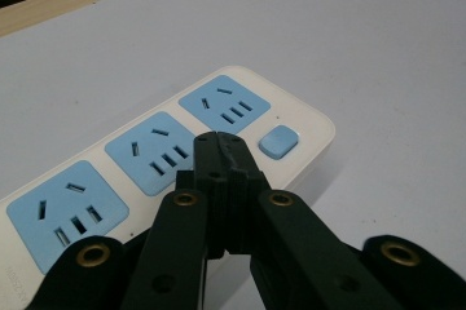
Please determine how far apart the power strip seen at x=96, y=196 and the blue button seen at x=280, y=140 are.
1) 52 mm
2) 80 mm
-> 2) 80 mm
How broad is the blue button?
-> 11 mm.
